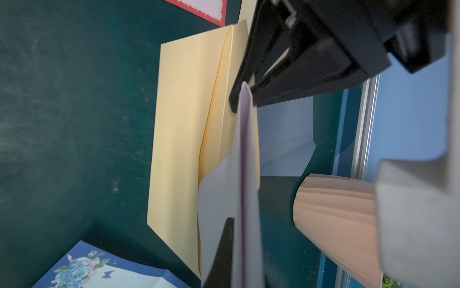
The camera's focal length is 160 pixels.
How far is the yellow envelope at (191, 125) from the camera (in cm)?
15.2
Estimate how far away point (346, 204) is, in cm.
32.8
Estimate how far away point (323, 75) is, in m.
0.083
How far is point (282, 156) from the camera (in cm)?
37.7
